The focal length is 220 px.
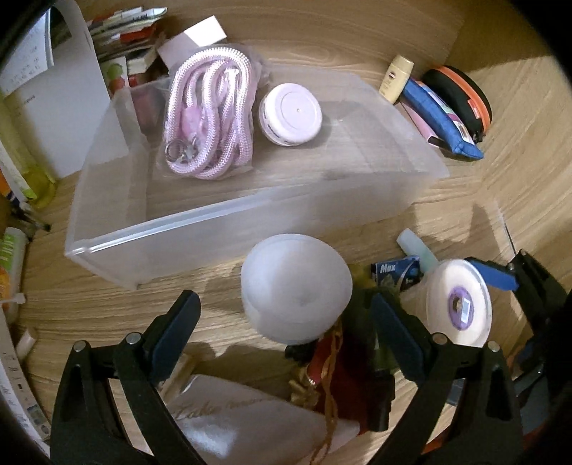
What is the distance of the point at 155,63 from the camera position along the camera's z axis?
14.9cm

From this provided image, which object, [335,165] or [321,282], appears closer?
[321,282]

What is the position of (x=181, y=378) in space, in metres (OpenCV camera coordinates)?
(-0.063, 0.088, 0.099)

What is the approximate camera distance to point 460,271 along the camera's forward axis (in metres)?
0.108

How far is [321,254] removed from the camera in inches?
5.10

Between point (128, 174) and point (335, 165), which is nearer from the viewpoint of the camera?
point (128, 174)

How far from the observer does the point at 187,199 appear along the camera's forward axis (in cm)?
17.3

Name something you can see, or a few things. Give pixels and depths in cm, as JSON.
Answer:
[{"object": "white jar", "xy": [295, 287], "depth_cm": 11.4}, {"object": "lidded jar", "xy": [290, 113], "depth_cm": 17.5}, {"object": "desk", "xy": [465, 201], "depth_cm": 24.3}]

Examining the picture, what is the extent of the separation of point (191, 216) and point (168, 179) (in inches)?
4.89

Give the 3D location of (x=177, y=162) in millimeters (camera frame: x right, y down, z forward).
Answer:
(-87, -55, 157)

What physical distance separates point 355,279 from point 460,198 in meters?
0.240

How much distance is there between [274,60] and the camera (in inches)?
9.93

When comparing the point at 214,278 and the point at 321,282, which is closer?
the point at 321,282

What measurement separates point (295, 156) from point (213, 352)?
0.620 ft

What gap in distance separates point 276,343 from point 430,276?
0.108 m

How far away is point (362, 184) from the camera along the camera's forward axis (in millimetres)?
109

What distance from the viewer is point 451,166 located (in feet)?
0.906

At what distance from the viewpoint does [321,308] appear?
0.362 ft
